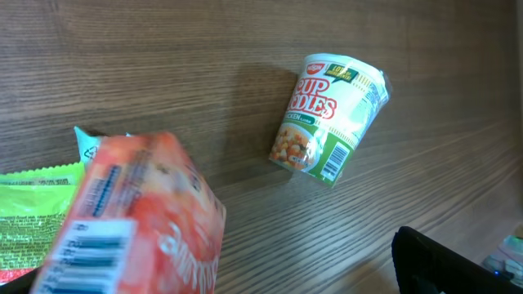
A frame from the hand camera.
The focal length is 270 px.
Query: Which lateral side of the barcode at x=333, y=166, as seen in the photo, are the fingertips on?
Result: left
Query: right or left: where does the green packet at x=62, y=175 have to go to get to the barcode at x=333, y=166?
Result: right
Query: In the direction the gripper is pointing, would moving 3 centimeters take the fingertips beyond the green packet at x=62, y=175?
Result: No
